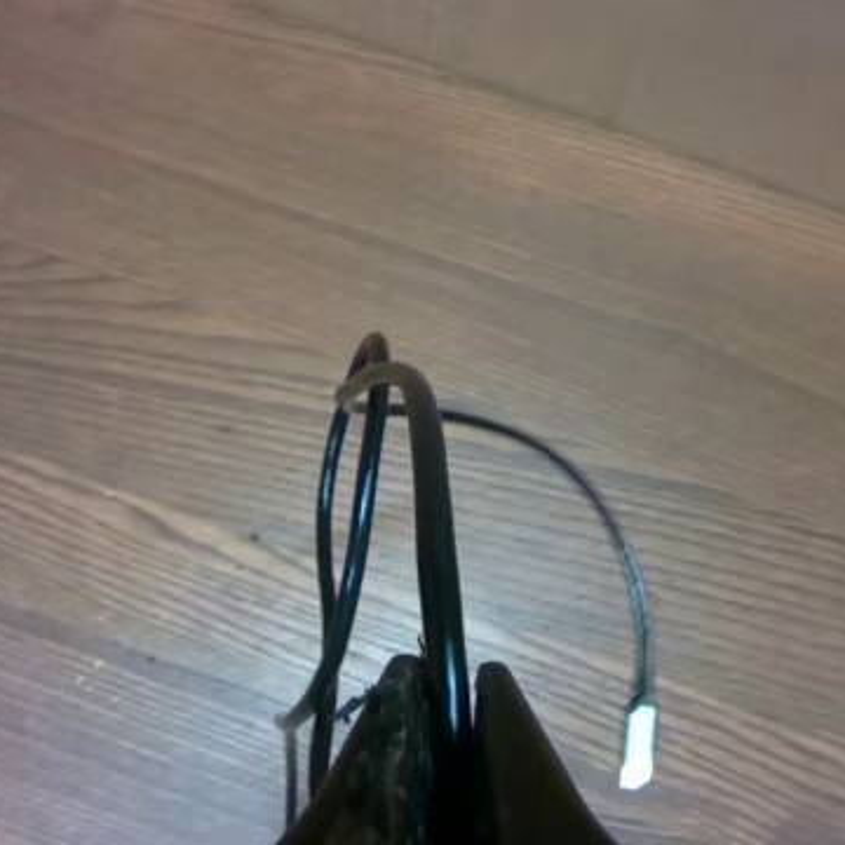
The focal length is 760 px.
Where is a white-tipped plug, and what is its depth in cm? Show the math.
Pixel: (639, 761)
Endpoints: (635, 790), (644, 699)
Size in pixels = √((644 − 635)² + (790 − 699)²) = 91 px
Real size ≈ 4.6 cm
Distance from the camera = focal length × real size / size in pixels = 760 × 4.6 / 91 = 38.4 cm
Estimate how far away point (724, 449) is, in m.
0.477
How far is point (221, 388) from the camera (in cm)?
44.3
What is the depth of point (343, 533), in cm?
42.1
